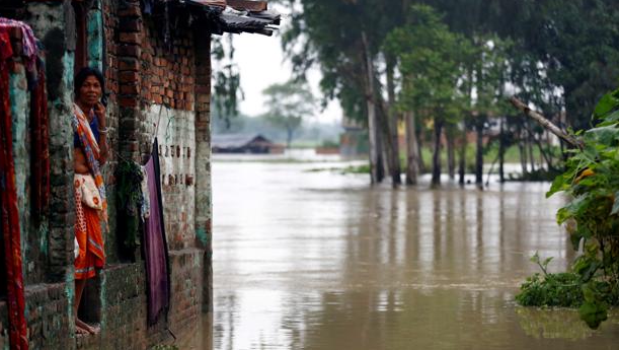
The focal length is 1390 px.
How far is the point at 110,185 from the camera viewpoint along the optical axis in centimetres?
1076

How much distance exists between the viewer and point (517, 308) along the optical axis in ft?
46.8

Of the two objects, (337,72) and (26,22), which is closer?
(26,22)

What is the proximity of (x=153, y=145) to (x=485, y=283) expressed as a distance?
20.3 feet

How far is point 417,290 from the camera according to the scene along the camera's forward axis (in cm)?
1595

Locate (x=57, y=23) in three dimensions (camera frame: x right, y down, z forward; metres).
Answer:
(-1.59, -0.95, 8.76)

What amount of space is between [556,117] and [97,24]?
37660 millimetres

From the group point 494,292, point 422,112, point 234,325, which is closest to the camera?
point 234,325

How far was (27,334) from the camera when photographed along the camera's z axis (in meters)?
8.09

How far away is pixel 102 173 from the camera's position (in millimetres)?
10500

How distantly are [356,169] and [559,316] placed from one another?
5503 cm

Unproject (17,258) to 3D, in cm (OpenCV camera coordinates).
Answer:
(-166, 47, 787)

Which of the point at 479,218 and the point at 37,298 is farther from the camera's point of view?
the point at 479,218

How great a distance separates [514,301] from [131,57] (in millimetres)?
5767

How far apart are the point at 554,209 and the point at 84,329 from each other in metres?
23.3

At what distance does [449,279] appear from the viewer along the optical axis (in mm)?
17110

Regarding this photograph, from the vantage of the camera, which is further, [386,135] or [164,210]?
[386,135]

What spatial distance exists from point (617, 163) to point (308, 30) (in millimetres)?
44950

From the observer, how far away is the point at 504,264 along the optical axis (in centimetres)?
1900

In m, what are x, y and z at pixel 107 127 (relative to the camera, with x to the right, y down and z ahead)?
(-1.56, -0.37, 10.74)

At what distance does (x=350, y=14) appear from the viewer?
161 ft

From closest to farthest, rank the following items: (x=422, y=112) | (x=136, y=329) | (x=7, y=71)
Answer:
(x=7, y=71), (x=136, y=329), (x=422, y=112)

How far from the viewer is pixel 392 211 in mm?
31829
